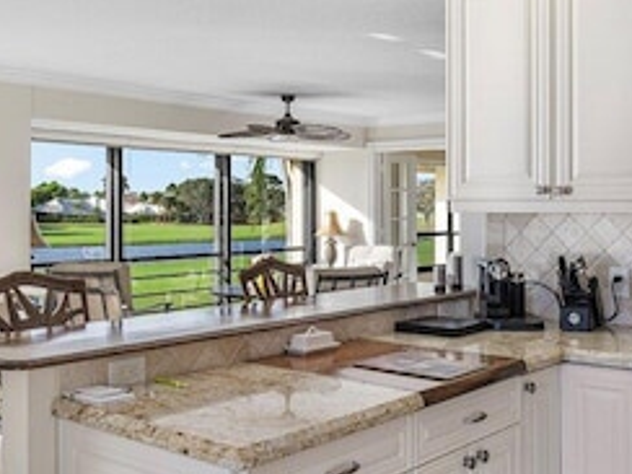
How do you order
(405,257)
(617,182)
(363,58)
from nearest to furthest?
(617,182), (363,58), (405,257)

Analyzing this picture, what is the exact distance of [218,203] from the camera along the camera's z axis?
8759 millimetres

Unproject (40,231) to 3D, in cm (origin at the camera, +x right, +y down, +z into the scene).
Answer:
(-234, -5, 693)

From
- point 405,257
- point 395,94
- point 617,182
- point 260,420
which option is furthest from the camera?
point 405,257

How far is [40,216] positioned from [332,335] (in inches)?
189

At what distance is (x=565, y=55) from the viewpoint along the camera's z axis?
315cm

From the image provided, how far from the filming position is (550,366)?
9.24 ft

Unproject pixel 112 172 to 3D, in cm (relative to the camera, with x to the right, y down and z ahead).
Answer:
(-193, -62, 772)

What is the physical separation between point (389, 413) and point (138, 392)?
670 millimetres

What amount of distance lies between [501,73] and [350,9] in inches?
50.4

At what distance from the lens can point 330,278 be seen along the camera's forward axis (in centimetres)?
633

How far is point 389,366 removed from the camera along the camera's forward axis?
2.52 metres

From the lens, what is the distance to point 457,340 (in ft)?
9.97

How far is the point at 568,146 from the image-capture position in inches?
124

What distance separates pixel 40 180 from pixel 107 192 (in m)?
0.81

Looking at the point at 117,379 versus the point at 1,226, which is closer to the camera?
the point at 117,379

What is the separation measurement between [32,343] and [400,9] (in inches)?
113

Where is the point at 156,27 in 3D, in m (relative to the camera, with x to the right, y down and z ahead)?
(-0.94, -1.24, 4.77)

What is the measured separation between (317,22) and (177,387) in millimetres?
2901

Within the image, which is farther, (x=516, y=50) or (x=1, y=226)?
(x=1, y=226)

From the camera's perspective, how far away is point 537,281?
3.59m

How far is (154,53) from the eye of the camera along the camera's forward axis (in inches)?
220

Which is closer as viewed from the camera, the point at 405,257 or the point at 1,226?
the point at 1,226
